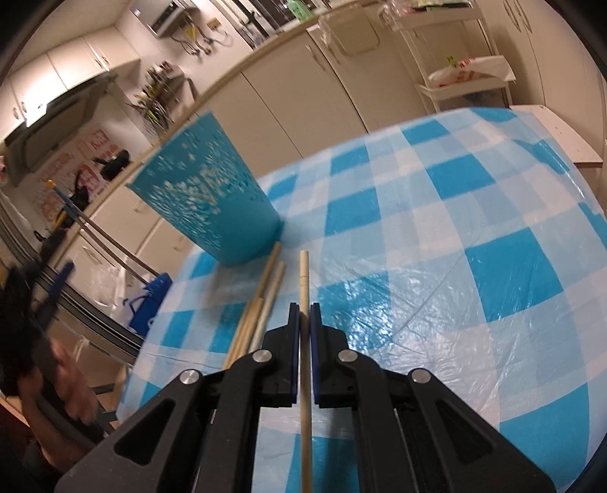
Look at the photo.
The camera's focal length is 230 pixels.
**Question:** what depth is the spot at pixel (186, 75) at
Reply in plain English.
**Answer:** Maybe 49 inches.

**Question:** In this picture, how far from the camera is the spot at pixel (283, 135)? Reply in plain English.
**Answer:** Roughly 43 inches from the viewpoint.

**Question:** Give me the range from the camera to the table at pixel (436, 235). Reply in plain English.
**Answer:** 6 inches or so.

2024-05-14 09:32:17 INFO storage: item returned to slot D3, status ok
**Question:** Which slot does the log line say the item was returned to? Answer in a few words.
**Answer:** Slot D3

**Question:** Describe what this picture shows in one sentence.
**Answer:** A black gripper holds a thin wooden stick over a table with a checked cover in a kitchen, with more sticks and a tapered container on the table.

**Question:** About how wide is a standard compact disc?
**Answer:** A standard compact disc is about 12 centimetres across.

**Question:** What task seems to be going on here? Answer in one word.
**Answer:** Grasping

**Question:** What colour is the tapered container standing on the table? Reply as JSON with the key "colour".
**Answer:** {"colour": "blue"}

